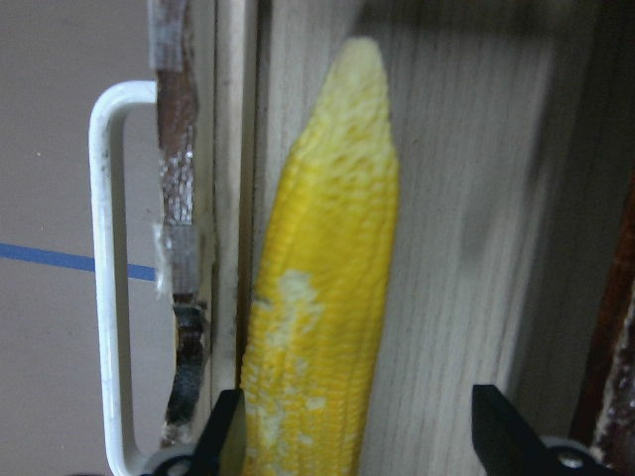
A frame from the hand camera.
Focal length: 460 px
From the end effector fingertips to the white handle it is 115 millimetres.
